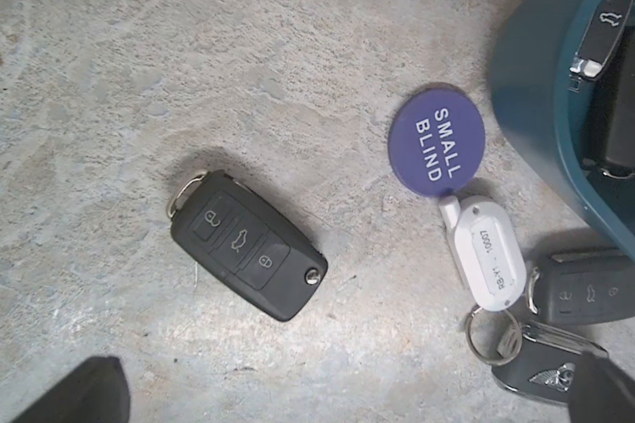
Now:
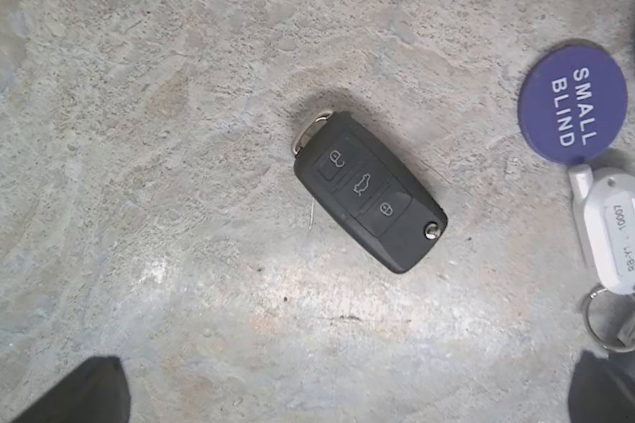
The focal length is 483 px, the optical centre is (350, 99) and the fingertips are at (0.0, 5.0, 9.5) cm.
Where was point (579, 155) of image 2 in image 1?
[447, 188]
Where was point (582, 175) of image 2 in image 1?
[451, 205]
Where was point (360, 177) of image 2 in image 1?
[237, 233]
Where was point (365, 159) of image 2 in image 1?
[241, 216]
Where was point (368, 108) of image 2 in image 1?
[244, 163]
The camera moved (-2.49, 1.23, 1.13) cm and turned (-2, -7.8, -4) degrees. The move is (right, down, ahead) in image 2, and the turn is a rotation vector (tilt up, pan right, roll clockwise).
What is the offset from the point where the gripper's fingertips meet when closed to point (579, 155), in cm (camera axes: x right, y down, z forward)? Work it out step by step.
Same point in image 1: (447, 188)
Lens distortion: small
Without the rotation = (447, 188) rotated by (2, 7.8, 4) degrees = (511, 183)
Parallax in x = 511 − 579 = -68 px
Pixels from centre = 511 − 350 = 161 px
Depth = (focal length × move right − pixels from centre × move ahead) / parallax = (483 × (-2.49) − 161 × 1.13) / (-68) = (-1202.67 − 181.93) / (-68) = -1384.6 / (-68) = 20.4 cm
Right of the camera ≈ 9.7 cm
Down from the camera ≈ 2.2 cm
From the fingertips = (right, down, depth) − fingertips = (9.7, 2.2, 20.4) − (0.0, 5.0, 9.5) = (9.7, -2.8, 10.9) cm
Would closing now pinch that exact spot? no
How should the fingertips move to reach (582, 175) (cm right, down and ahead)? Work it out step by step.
Same point in image 1: (451, 205)
Lens distortion: small
Without the rotation = (451, 205) rotated by (2, 7.8, 4) degrees = (514, 200)
Parallax in x = 514 − 582 = -68 px
Pixels from centre = 514 − 350 = 164 px
Depth = (focal length × move right − pixels from centre × move ahead) / parallax = (483 × (-2.49) − 164 × 1.13) / (-68) = (-1202.67 − 185.32) / (-68) = -1387.99 / (-68) = 20.4 cm
Right of the camera ≈ 9.8 cm
Down from the camera ≈ 3.0 cm
From the fingertips = (right, down, depth) − fingertips = (9.8, 3.0, 20.4) − (0.0, 5.0, 9.5) = (9.8, -2.0, 10.9) cm
Would closing now pinch that exact spot? no
